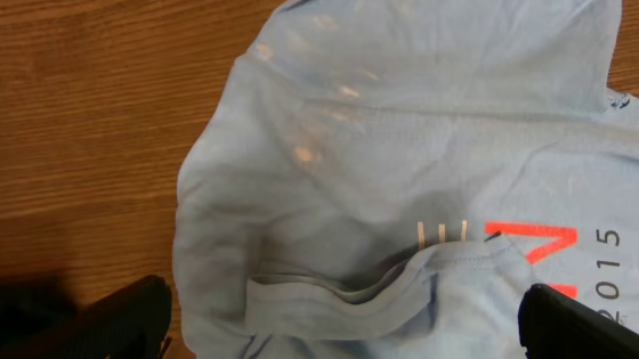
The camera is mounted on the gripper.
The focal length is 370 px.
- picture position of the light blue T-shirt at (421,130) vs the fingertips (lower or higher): higher
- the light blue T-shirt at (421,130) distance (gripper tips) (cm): 15.0
